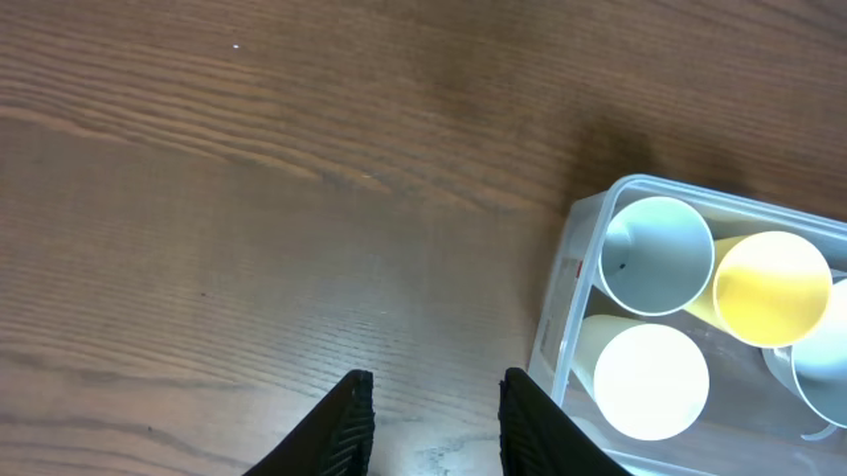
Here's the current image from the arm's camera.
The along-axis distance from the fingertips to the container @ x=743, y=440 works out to 19 cm.
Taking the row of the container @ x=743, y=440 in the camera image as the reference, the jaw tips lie above it.
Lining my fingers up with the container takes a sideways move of 28 cm right.
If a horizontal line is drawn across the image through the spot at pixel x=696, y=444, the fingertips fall above it.
